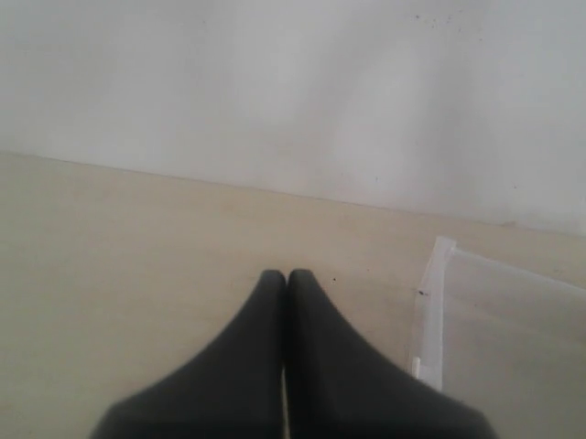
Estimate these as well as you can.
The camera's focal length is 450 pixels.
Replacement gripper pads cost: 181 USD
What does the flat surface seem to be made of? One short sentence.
It seems to be made of light wood.
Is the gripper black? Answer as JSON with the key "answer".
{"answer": "yes"}
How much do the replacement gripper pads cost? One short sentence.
The replacement gripper pads cost 181 USD.
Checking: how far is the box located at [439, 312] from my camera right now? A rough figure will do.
40 centimeters
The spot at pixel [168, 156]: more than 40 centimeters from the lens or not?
Yes
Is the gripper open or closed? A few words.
It looks closed.
